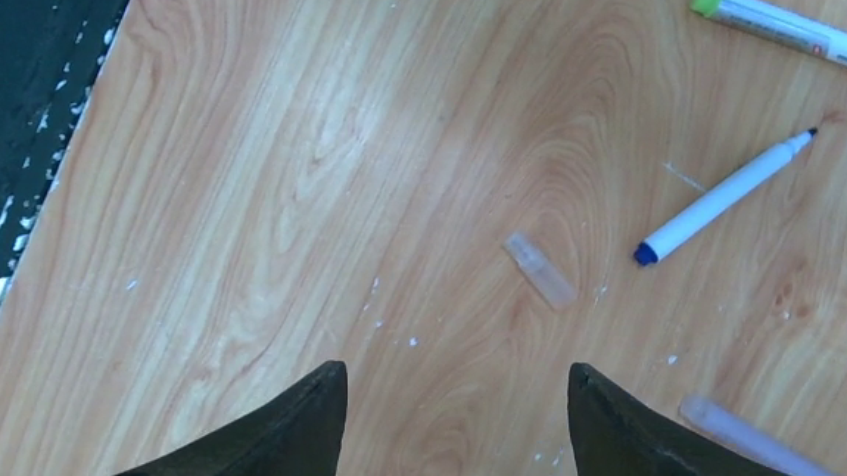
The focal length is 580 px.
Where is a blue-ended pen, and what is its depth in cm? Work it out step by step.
Location: (771, 161)
Endpoints: (637, 261), (813, 128)
Apparent size = sqrt((813 - 637)^2 + (261 - 128)^2) = 221 px
True size: about 8.7 cm
Distance = focal length * true size / apparent size = 580 * 8.7 / 221 = 22.8 cm
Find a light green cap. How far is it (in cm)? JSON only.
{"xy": [706, 0], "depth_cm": 21.2}
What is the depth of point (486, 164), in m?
0.215
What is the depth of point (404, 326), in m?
0.216
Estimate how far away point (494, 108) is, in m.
0.214
